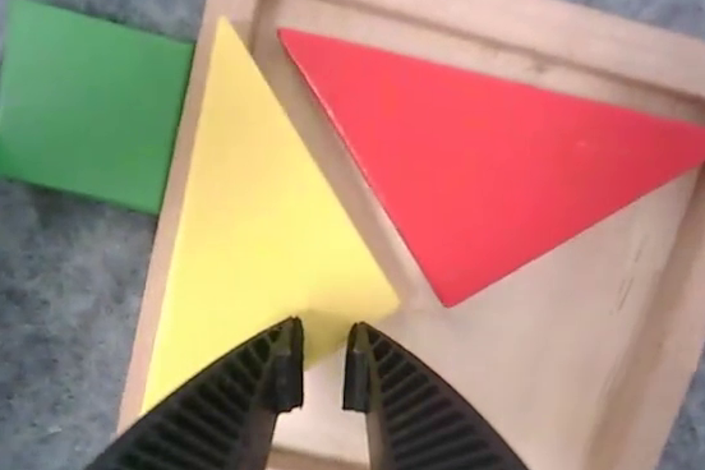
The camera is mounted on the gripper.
**Identify the green square and give its position relative to the camera as x, y, z in centimeters, using the axes x right, y down, z forward.**
-5.0, -3.2, 11.5

